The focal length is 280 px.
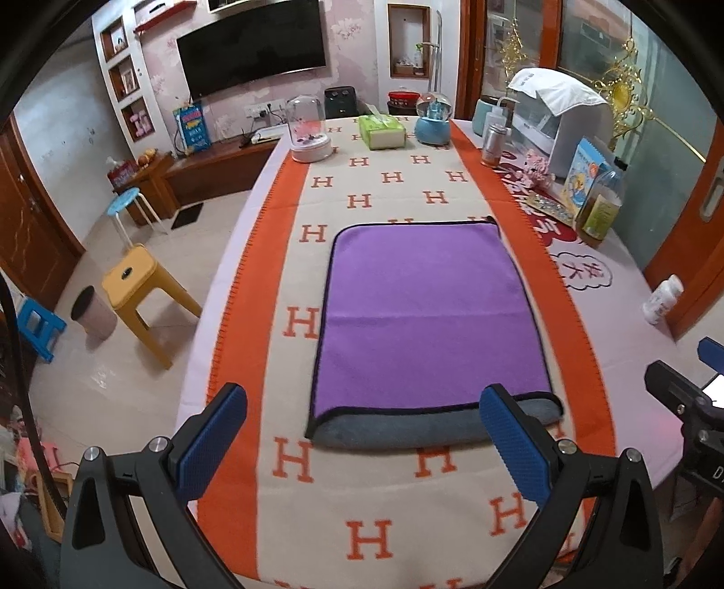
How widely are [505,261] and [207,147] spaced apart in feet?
7.900

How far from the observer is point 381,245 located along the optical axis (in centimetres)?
41.9

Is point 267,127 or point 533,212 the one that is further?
point 267,127

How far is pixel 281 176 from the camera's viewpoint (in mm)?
581

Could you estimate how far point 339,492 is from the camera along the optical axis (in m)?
0.237

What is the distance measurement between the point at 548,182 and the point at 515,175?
3.77 inches

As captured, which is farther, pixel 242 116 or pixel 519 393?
pixel 242 116

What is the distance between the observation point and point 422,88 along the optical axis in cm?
152.1

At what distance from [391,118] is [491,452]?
2.536 ft

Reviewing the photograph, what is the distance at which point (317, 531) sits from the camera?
211mm

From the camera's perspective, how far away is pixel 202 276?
144.1cm

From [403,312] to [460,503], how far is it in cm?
23.8

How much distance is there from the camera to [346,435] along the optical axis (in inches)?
10.07

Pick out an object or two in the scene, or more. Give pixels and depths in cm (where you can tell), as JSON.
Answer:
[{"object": "purple towel", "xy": [425, 317], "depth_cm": 34.5}, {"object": "blue globe", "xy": [431, 122], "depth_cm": 59.5}, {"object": "glass dome", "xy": [307, 135]}, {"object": "green tissue box", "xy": [383, 132], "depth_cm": 59.1}]

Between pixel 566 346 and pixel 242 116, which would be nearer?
pixel 566 346

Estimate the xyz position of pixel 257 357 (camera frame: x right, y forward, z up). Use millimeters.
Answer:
(-130, 329, -63)

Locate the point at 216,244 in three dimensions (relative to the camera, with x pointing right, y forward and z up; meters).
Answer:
(-0.918, 1.580, 0.396)

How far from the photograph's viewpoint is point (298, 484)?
0.794 feet
